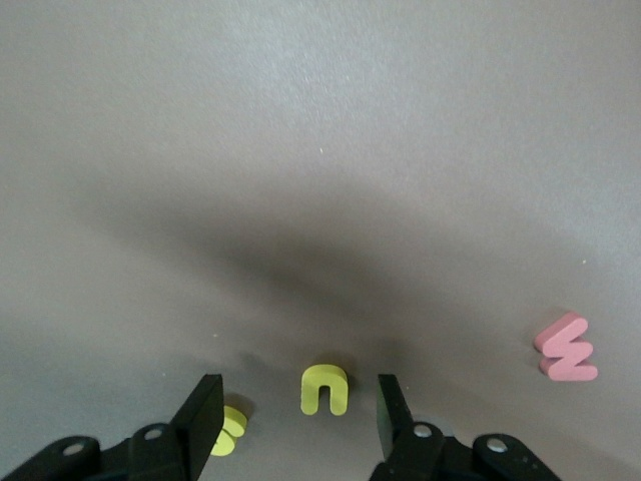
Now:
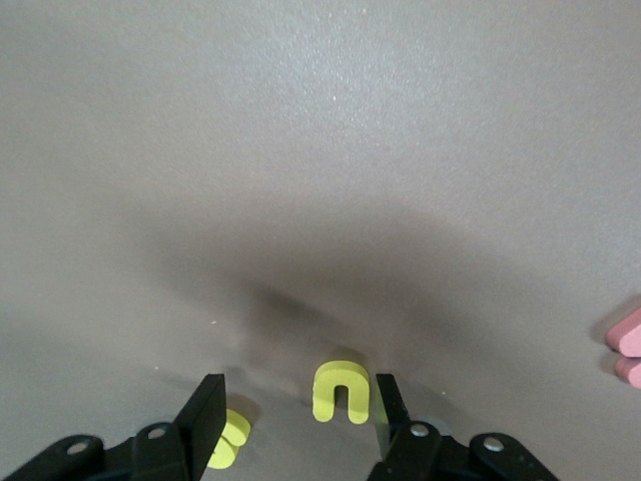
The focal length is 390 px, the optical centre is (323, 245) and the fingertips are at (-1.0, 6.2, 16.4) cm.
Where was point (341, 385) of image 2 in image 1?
[325, 385]
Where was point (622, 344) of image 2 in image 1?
[544, 347]
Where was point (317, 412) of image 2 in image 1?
[305, 407]
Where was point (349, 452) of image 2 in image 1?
[331, 439]
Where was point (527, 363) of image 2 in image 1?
[473, 362]
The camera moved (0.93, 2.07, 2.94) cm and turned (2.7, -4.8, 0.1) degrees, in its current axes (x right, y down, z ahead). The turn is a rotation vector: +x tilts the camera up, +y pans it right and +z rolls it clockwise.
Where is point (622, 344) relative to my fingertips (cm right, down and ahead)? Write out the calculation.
Same point in image 1: (544, 347)
Lens distortion: small
Without the rotation = (544, 347) rotated by (-2.7, 4.8, -0.1) degrees = (593, 373)
Parallax in x = 593 - 622 = -29 px
Pixels from centre = 593 - 323 = 270 px
Depth = (focal length × move right - pixels from centre × move ahead) / parallax = (390 × 0.93 - 270 × 2.94) / (-29) = (362.7 - 793.8) / (-29) = -431.1 / (-29) = 14.9 cm
Right of the camera ≈ 11.6 cm
Down from the camera ≈ 3.8 cm
From the fingertips = (right, down, depth) - fingertips = (11.6, 3.8, 14.9) - (-1.0, 6.2, 16.4) = (12.6, -2.4, -1.5) cm
Would the fingertips close on that exact spot? no
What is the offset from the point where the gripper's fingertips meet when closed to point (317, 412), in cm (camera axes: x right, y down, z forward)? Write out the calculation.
Same point in image 1: (305, 407)
Lens distortion: small
Without the rotation = (305, 407) rotated by (-2.7, 4.8, -0.1) degrees = (338, 429)
Parallax in x = 338 - 317 = 21 px
Pixels from centre = 338 - 323 = 15 px
Depth = (focal length × move right - pixels from centre × move ahead) / parallax = (390 × 0.93 - 15 × 2.94) / 21 = (362.7 - 44.1) / 21 = 318.6 / 21 = 15.2 cm
Right of the camera = (x - centre x) × depth / focal length = (317 - 323) × 15.2 / 390 = -0.2 cm
Down from the camera = (y - centre y) × depth / focal length = (412 - 245) × 15.2 / 390 = 6.5 cm
From the fingertips = (right, down, depth) - fingertips = (-0.2, 6.5, 15.2) - (-1.0, 6.2, 16.4) = (0.8, 0.3, -1.2) cm
Would the fingertips close on that exact spot? yes
